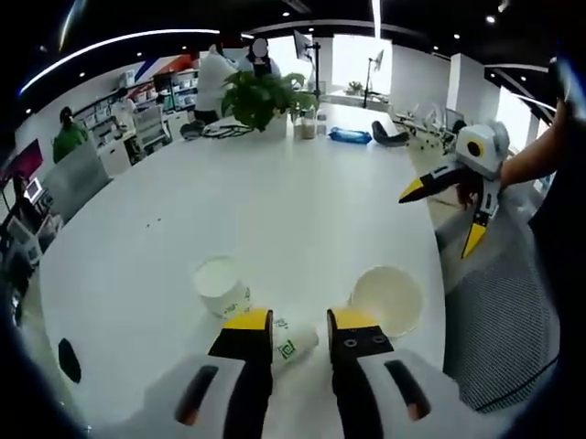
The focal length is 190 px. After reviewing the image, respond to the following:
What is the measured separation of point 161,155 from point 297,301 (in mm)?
923

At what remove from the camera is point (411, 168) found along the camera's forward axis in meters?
0.578

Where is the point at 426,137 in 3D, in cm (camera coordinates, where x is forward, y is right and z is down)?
(342.4, 292.2, -185.0)

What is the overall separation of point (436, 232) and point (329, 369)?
0.349 m

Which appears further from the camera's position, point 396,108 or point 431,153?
point 396,108

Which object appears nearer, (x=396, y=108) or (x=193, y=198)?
(x=193, y=198)

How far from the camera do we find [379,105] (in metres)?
2.661

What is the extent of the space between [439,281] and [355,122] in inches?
42.42

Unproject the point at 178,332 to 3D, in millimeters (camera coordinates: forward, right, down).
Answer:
(198, -168, 159)

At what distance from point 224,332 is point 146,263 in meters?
0.328

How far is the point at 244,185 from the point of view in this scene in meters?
0.478

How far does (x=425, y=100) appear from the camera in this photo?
3533mm

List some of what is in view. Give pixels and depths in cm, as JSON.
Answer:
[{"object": "potted plant", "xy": [260, 96], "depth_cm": 56.9}]

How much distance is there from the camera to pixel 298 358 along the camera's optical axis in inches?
7.42

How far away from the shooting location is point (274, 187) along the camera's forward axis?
0.464m

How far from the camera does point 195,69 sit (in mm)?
3815

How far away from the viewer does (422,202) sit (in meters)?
0.428

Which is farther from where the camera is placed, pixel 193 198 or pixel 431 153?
pixel 431 153
